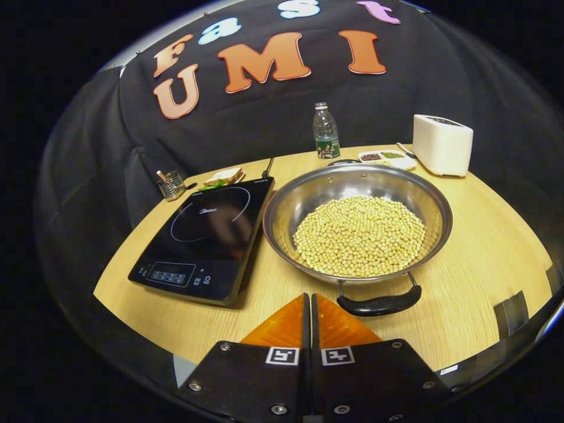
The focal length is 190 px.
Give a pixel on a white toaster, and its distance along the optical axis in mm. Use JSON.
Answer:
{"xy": [442, 144], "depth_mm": 311}

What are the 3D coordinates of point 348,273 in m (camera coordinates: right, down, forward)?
(0.077, 0.084, 0.203)

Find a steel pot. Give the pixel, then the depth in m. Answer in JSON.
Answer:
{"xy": [437, 226], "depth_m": 0.180}

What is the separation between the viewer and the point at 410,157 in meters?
0.489

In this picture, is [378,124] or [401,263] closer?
[401,263]

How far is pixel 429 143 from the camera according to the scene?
1.151ft

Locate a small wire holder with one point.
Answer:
(170,184)

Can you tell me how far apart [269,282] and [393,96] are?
88.2 centimetres

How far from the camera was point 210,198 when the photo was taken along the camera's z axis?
415 millimetres

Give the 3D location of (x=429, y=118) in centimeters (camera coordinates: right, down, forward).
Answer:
(37.7, -28.9, 33.0)

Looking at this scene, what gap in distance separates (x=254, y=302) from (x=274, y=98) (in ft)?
2.536

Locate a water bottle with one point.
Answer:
[326,132]

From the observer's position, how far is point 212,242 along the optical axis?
274 millimetres

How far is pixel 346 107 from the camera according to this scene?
2.117ft

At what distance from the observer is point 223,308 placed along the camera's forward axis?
0.717ft

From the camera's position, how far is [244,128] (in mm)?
722

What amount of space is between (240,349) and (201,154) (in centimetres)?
87.4

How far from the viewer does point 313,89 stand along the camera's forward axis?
0.609 metres

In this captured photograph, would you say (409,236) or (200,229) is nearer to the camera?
(409,236)

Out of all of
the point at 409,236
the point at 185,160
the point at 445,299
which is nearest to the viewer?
the point at 445,299

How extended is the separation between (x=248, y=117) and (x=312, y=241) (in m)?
0.680

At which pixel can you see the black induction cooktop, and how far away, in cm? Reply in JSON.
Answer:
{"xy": [204, 238], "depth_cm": 28.9}

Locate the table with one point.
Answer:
(484,259)
